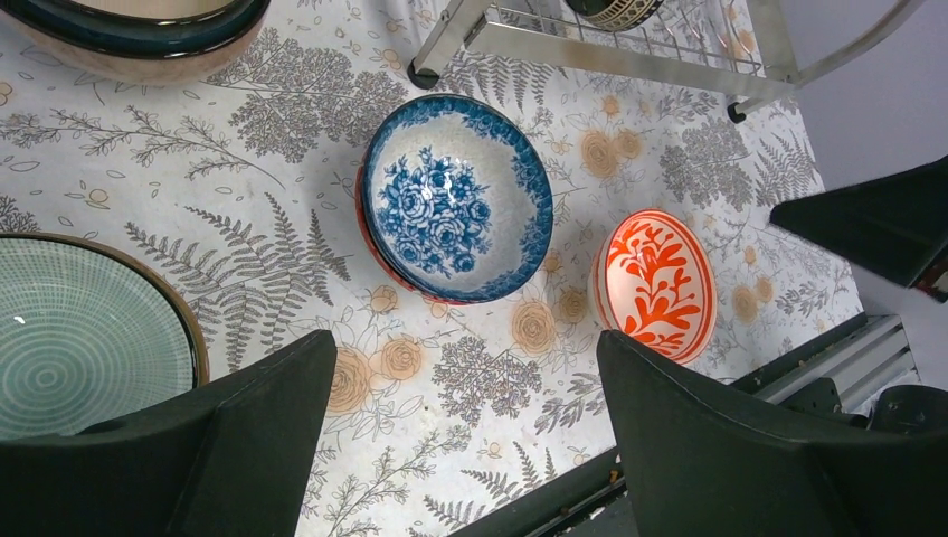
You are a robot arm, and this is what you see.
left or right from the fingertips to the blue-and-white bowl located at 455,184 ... left
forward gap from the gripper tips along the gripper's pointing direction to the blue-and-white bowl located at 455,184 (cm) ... 16.7
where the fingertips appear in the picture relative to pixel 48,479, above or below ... above
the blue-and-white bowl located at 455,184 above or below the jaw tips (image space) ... above
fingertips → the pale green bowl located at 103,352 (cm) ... 17.0
